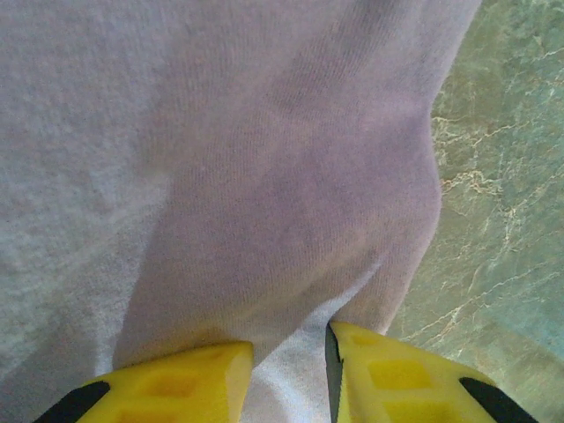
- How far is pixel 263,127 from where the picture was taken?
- 6.8 cm
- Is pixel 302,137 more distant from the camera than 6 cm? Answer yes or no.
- yes
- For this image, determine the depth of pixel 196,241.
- 7.1 cm
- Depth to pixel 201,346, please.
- 8.1 cm
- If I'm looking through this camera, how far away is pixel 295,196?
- 7.7 cm
